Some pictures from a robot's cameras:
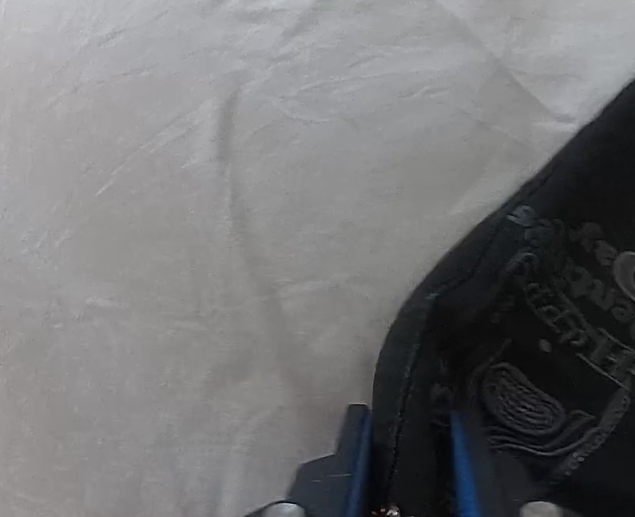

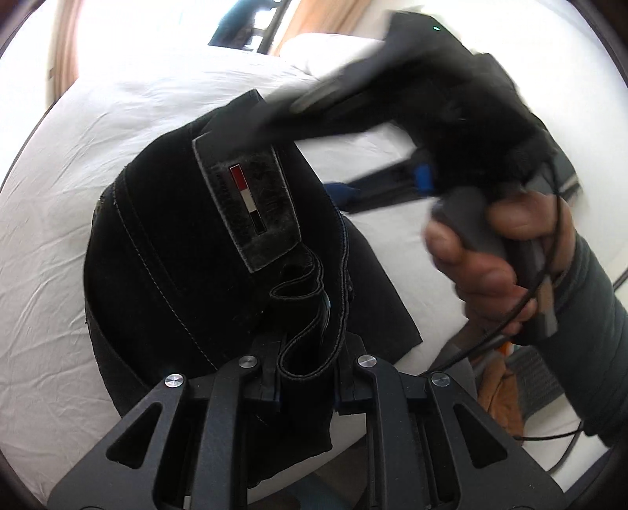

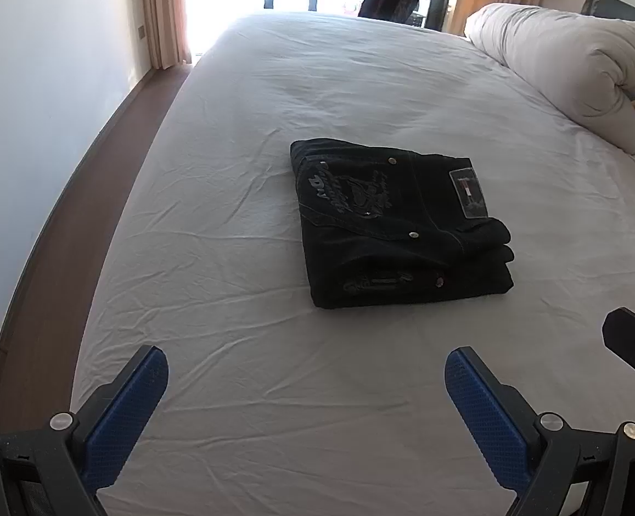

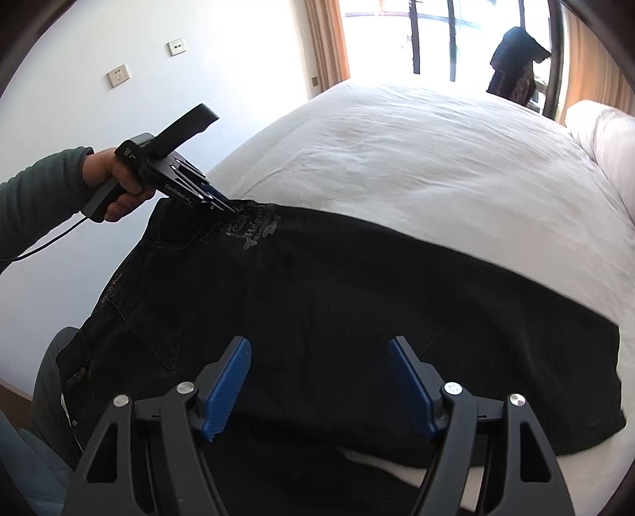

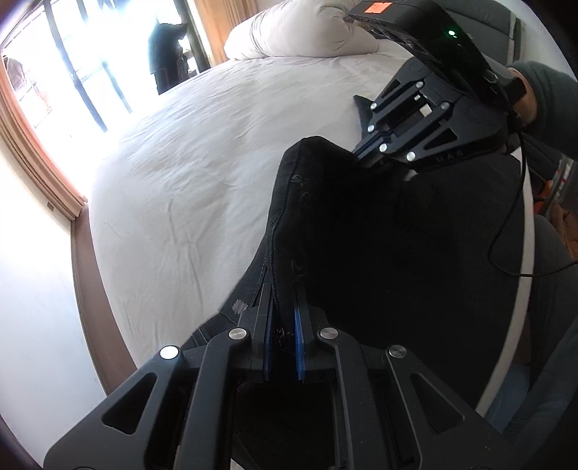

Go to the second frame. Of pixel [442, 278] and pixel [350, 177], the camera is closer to pixel [442, 278].
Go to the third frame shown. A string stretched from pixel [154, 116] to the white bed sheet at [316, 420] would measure 212.3 cm.
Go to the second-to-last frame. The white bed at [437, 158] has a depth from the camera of 31.4 cm.
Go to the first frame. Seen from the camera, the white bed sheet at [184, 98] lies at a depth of 17.6 cm.
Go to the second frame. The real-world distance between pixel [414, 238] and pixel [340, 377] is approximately 36.7 cm.
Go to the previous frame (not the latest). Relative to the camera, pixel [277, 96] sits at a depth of 125.6 cm.
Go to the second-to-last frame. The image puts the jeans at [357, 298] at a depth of 20.3 cm.
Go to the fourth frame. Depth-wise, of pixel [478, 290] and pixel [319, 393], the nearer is pixel [319, 393].
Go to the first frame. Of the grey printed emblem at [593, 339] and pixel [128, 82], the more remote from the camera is pixel [128, 82].
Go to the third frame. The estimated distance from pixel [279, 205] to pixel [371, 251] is 12.5 cm.
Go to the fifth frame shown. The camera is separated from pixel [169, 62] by 147.4 cm.
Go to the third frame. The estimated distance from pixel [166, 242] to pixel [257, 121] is 25.8 cm.
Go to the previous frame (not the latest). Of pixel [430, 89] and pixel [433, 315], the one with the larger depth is pixel [430, 89].
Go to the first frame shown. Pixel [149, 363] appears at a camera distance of 15.2 cm.
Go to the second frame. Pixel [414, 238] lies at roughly 39.4 cm from the camera.
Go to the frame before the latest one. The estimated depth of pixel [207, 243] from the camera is 26.0 cm.
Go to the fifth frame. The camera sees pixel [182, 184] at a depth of 41.7 cm.
